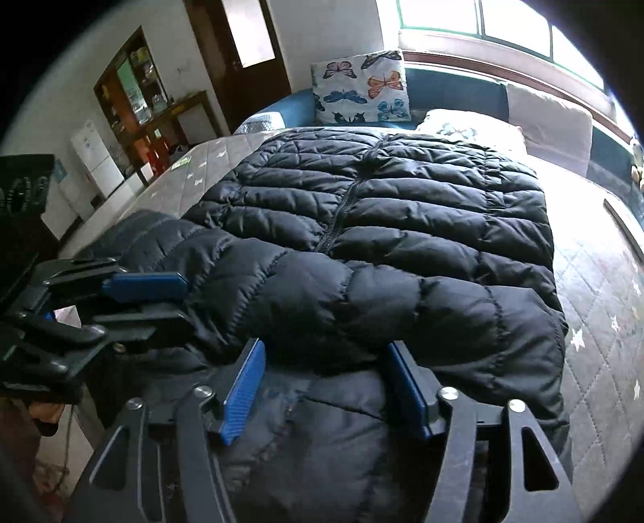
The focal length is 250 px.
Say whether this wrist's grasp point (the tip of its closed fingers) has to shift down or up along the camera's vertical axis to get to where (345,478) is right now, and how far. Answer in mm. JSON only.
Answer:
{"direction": "down", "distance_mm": 48}

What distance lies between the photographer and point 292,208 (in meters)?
0.247

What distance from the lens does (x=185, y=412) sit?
0.063 metres

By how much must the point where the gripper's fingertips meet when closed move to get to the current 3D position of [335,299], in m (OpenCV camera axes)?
(0.007, -0.024, 0.018)

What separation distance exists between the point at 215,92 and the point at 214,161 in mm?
2062

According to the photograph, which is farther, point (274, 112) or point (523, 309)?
point (274, 112)

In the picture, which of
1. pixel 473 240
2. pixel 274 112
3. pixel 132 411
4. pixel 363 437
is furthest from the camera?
pixel 274 112

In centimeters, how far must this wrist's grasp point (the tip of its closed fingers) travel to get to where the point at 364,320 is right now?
2.8

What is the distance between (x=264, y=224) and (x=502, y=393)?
9.34 inches

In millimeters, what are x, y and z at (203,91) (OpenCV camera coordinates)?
(-1138, -1789, 1684)

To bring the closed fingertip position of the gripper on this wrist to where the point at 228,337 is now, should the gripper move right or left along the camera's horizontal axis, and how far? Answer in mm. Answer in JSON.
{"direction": "left", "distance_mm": 61}

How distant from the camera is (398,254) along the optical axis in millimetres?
189

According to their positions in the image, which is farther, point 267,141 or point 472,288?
point 267,141

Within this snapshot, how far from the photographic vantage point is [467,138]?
78.2 centimetres

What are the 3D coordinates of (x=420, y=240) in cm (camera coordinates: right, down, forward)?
(7.9, -3.0, 18.7)

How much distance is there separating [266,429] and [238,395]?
1.41 inches

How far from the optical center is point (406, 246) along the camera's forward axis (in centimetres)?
18.9

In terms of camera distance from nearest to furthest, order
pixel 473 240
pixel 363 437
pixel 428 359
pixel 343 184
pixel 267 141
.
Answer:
pixel 363 437 < pixel 428 359 < pixel 473 240 < pixel 343 184 < pixel 267 141

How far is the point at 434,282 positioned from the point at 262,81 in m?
2.235

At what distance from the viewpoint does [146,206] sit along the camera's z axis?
417 mm

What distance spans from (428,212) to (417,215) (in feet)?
0.037

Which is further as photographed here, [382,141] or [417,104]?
[417,104]

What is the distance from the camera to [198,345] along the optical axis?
0.146 m

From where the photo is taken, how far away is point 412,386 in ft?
0.273

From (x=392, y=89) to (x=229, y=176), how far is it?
1339 mm

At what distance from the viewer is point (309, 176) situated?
0.916ft

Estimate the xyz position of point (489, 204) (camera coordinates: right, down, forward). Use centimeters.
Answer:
(16.0, -7.0, 19.0)
